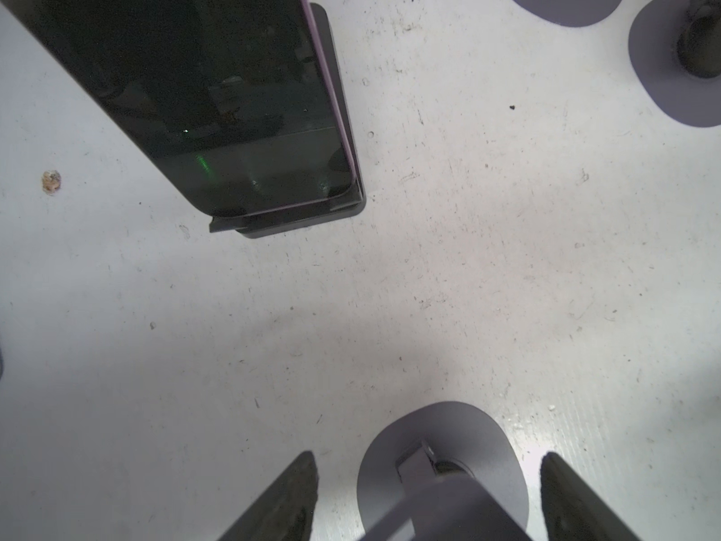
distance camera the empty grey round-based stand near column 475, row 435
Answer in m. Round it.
approximately 0.14 m
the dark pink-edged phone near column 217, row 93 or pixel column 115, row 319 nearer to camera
the dark pink-edged phone near column 217, row 93
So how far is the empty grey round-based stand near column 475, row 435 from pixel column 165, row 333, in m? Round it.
approximately 0.17 m
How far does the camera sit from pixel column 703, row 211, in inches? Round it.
approximately 6 in
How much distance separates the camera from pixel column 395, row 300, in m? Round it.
approximately 0.16 m
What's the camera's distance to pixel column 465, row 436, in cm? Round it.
approximately 14 cm
